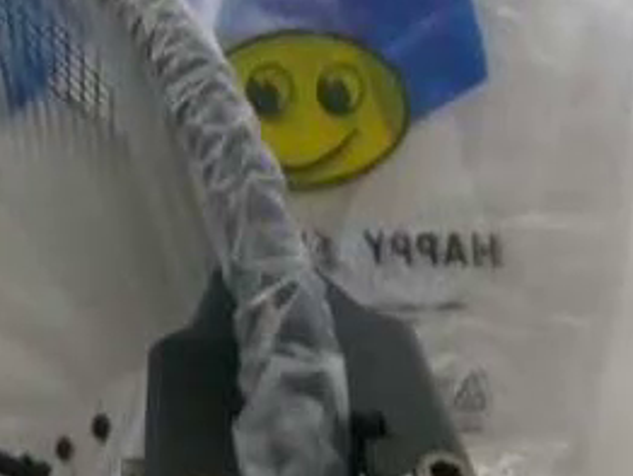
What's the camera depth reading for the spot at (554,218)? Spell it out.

forty-three centimetres

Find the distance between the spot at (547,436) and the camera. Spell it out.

forty-six centimetres

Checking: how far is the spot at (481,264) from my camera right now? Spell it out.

forty-four centimetres

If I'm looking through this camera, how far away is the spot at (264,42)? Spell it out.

forty centimetres

